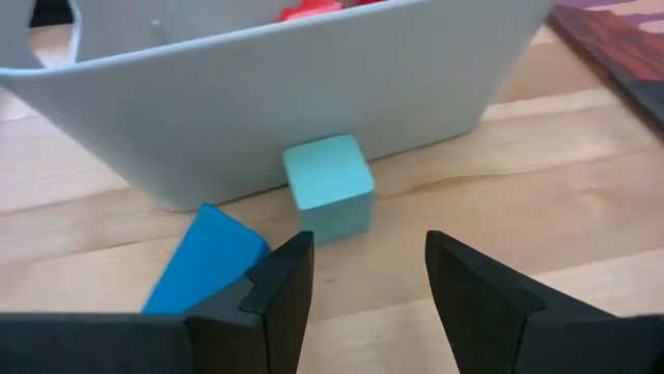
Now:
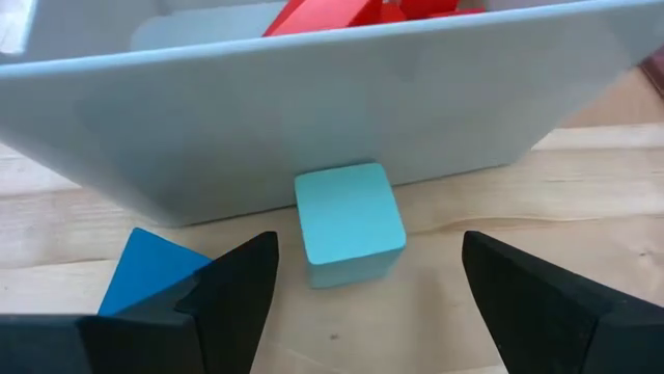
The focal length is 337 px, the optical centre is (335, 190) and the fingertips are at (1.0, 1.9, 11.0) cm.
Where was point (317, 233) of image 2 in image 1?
[305, 188]
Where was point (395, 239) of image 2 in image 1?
[364, 184]
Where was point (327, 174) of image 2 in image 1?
[308, 146]
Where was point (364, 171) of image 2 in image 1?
[339, 141]
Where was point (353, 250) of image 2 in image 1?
[332, 197]
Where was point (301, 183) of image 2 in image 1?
[288, 155]
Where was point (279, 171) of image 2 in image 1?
[270, 146]
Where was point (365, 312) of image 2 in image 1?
[353, 259]
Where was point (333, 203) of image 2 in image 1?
[315, 166]
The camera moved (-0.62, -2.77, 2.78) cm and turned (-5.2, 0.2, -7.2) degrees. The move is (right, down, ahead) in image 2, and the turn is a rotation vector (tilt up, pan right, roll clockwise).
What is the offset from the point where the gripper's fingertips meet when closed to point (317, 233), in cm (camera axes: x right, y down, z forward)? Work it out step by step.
Match in image 1: (305, 188)
Lens distortion: small
With the camera's turn undone = (305, 188) rotated by (5.2, -0.2, 7.2) degrees = (306, 154)
Disparity in y = 154 - 233 = -79 px
Pixels from centre = 154 - 190 = -36 px
Depth = (focal length * move down - pixels from centre * move ahead) / disparity = (337 * (-2.77) - (-36) * 2.78) / (-79) = (-933.49 - (-100.08)) / (-79) = -833.41 / (-79) = 10.5 cm
Right of the camera = (x - centre x) * depth / focal length = (317 - 335) * 10.5 / 337 = -0.6 cm
Down from the camera = (y - centre y) * depth / focal length = (233 - 190) * 10.5 / 337 = 1.3 cm
From the fingertips = (right, down, depth) - fingertips = (-0.6, 1.3, 10.5) - (1.0, 1.9, 11.0) = (-1.6, -0.6, -0.5) cm
Between the fingers? yes
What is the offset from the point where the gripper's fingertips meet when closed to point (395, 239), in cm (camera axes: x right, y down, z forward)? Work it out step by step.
Match in image 1: (364, 184)
Lens distortion: small
With the camera's turn undone = (364, 184) rotated by (5.2, -0.2, 7.2) degrees = (365, 157)
Disparity in y = 157 - 239 = -82 px
Pixels from centre = 157 - 190 = -33 px
Depth = (focal length * move down - pixels from centre * move ahead) / disparity = (337 * (-2.77) - (-33) * 2.78) / (-82) = (-933.49 - (-91.74)) / (-82) = -841.75 / (-82) = 10.3 cm
Right of the camera = (x - centre x) * depth / focal length = (395 - 335) * 10.3 / 337 = 1.8 cm
Down from the camera = (y - centre y) * depth / focal length = (239 - 190) * 10.3 / 337 = 1.5 cm
From the fingertips = (right, down, depth) - fingertips = (1.8, 1.5, 10.3) - (1.0, 1.9, 11.0) = (0.8, -0.4, -0.7) cm
Between the fingers? yes
